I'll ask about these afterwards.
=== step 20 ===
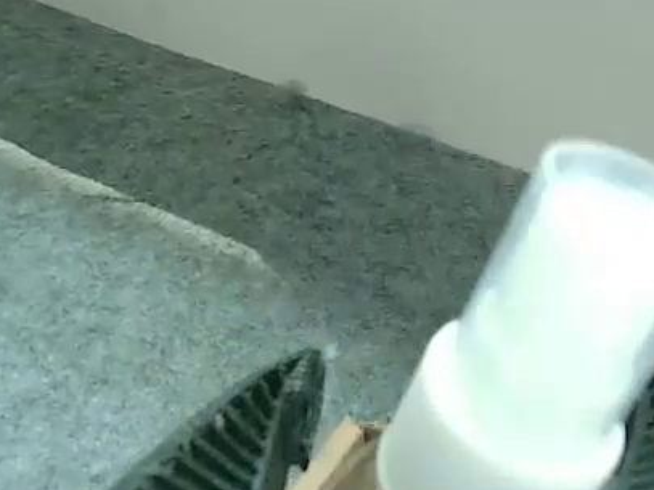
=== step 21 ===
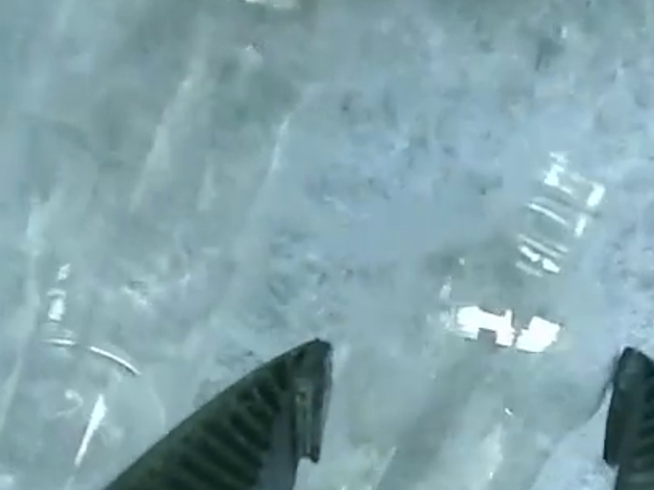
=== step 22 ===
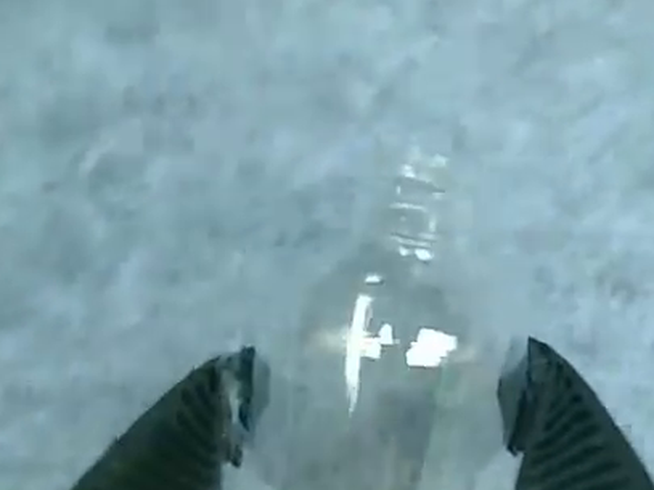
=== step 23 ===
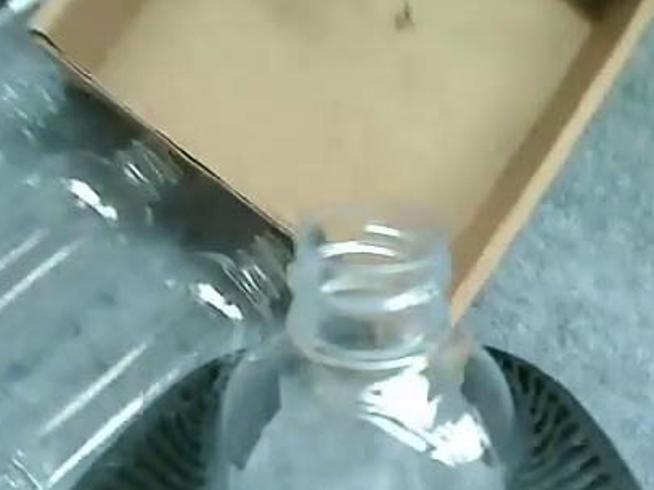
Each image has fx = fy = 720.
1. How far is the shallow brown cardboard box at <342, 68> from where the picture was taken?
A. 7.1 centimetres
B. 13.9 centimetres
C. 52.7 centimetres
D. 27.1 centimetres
D.
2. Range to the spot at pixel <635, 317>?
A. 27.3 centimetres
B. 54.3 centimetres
A.
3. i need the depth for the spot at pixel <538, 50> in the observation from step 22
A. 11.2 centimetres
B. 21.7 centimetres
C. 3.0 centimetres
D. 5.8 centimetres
A.
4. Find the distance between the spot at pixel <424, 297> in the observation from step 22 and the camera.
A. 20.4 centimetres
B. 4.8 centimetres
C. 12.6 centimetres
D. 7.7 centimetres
C.
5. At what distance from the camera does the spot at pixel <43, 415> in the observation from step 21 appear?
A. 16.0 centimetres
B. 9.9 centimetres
A.
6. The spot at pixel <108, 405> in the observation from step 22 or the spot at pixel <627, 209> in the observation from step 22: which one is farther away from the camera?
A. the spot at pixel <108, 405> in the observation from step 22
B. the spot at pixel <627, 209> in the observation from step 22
A.
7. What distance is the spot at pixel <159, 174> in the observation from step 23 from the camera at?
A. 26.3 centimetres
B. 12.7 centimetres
A.
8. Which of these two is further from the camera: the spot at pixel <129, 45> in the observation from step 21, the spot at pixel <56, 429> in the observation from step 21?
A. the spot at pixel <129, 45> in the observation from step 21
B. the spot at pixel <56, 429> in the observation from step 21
B.
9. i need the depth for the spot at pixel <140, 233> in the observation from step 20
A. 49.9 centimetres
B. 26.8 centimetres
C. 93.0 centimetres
B.
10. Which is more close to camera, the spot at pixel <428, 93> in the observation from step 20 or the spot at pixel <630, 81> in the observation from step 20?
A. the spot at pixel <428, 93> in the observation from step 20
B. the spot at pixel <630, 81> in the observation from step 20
B.
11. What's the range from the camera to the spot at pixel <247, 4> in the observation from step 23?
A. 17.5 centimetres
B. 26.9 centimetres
B.
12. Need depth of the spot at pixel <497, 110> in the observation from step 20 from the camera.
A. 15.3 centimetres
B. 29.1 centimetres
B.
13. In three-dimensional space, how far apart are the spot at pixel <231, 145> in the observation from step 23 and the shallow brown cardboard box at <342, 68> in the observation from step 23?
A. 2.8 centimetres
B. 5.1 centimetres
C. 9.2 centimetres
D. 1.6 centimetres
B.
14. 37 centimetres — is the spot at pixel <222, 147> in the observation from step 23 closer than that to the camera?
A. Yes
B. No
A.
